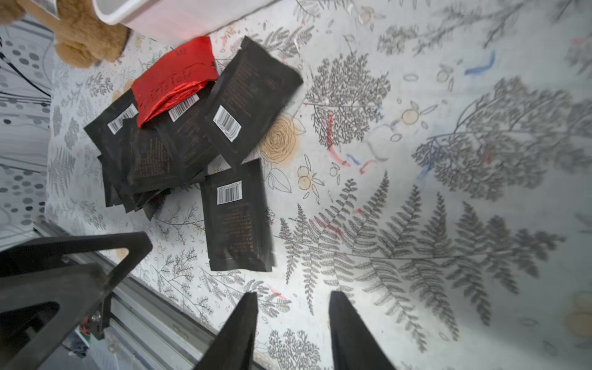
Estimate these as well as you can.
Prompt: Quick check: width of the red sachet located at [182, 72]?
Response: I'd say 4.7cm.

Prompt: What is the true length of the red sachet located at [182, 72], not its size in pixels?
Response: Roughly 9.6cm at its longest.

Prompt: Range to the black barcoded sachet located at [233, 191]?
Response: Its depth is about 19.4cm.

